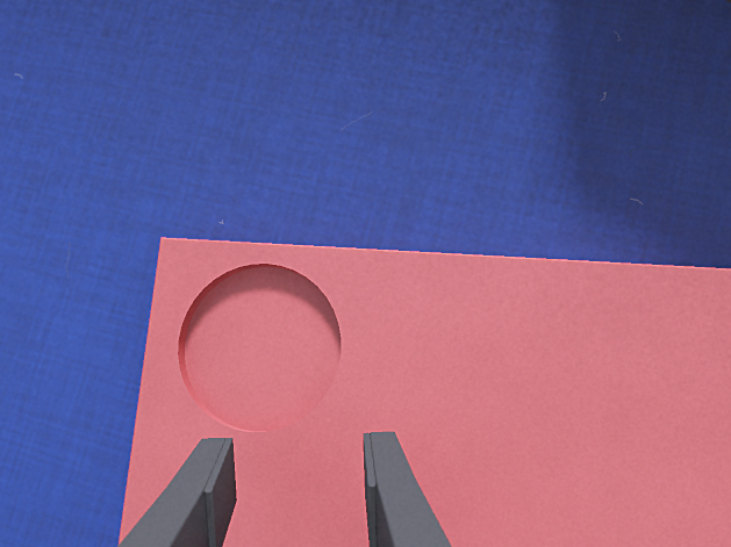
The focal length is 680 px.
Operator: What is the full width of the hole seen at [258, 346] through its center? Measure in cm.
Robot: about 4.6 centimetres
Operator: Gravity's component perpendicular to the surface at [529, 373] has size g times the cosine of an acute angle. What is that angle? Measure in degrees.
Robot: about 0°
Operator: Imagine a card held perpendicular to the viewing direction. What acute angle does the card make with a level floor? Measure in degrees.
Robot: about 13°
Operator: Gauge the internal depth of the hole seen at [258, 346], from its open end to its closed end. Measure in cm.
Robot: about 0.5 centimetres
